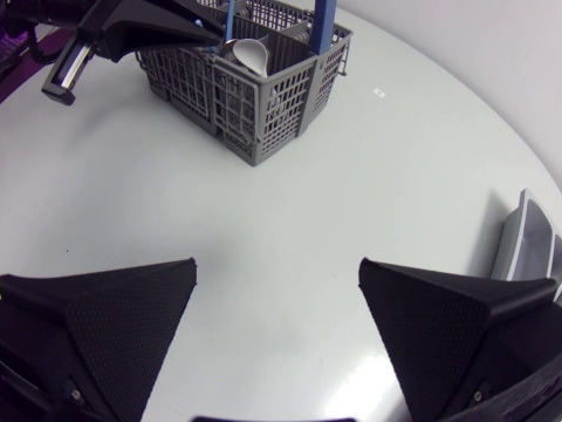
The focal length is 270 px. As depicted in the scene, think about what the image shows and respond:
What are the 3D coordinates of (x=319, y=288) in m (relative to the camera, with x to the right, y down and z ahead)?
(0.034, 0.071, 0.234)

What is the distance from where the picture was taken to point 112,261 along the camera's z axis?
0.22 m

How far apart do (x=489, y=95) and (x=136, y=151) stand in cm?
69.2

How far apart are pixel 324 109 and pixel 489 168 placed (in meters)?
0.29

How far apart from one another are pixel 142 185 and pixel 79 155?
11.8cm

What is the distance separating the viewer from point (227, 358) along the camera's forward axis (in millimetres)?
199

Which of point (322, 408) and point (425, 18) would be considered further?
point (425, 18)

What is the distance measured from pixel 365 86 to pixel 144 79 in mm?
345

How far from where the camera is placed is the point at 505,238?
0.26 m

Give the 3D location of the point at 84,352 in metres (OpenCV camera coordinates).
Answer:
(-0.042, 0.031, 0.039)

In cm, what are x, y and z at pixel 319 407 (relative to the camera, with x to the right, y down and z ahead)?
(3.3, 17.3, 18.6)

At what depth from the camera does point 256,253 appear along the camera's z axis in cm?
24.2

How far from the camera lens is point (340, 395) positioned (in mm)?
192

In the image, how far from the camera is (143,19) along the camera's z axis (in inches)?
4.64

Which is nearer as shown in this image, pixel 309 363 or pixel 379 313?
pixel 379 313

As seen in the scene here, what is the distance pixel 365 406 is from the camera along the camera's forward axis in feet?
0.62

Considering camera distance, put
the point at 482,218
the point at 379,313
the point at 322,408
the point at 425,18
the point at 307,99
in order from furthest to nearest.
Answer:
the point at 425,18 > the point at 482,218 > the point at 307,99 > the point at 322,408 > the point at 379,313

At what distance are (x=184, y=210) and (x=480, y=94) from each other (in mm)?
643

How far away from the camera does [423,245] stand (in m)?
0.26

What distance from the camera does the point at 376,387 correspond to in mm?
197

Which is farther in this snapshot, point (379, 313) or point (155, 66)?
point (155, 66)

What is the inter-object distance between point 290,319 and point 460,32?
62.6 centimetres

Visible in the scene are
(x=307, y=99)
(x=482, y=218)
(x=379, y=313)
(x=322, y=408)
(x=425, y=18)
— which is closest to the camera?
(x=379, y=313)
